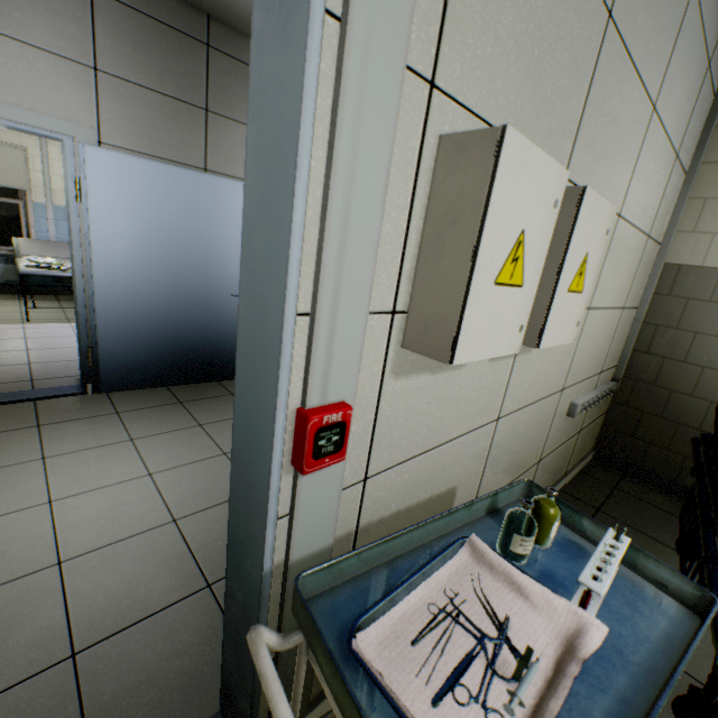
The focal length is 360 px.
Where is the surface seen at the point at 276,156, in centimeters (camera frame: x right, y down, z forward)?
(-15, -37, 66)

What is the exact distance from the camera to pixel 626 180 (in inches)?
69.7

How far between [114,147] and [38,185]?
198 inches

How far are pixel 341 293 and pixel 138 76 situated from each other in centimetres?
344

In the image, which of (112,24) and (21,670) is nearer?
(21,670)

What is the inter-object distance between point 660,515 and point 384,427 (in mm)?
2978

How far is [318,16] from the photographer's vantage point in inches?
22.3

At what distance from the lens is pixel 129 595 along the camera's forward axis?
159 centimetres

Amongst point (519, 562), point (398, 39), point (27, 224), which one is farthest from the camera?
point (27, 224)

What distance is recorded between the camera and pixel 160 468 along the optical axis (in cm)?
243

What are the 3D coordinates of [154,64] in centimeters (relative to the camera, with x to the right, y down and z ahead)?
(-165, -237, 289)

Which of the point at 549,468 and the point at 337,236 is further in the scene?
the point at 549,468

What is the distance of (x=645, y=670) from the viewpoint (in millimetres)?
757

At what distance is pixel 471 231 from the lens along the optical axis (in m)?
0.78

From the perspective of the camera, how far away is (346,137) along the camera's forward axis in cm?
64

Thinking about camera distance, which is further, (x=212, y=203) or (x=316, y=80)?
(x=212, y=203)

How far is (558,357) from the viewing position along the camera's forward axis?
1.90m

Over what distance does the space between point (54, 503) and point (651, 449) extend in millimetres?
4424

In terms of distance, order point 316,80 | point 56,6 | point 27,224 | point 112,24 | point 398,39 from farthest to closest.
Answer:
point 27,224 → point 112,24 → point 56,6 → point 398,39 → point 316,80

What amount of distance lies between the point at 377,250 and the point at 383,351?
26 centimetres

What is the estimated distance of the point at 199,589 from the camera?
1.66 meters

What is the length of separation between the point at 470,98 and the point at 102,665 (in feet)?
7.15

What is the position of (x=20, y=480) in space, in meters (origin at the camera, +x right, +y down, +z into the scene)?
(-2.02, 0.73, 2.14)
